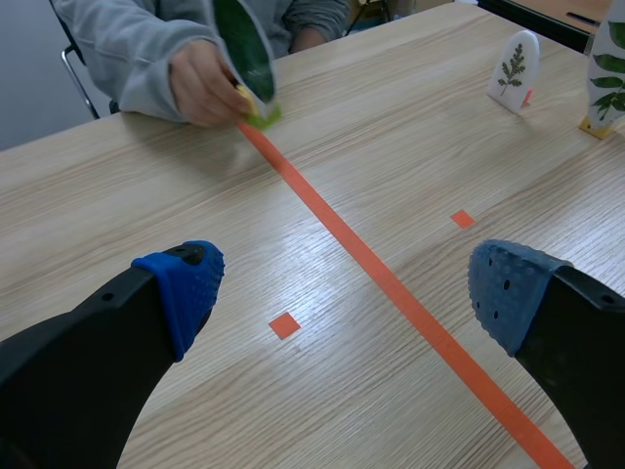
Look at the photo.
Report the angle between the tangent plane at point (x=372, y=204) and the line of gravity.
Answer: 90 degrees
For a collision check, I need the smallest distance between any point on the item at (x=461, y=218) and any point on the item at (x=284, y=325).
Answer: 19.9 cm
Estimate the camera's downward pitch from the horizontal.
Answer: 52 degrees
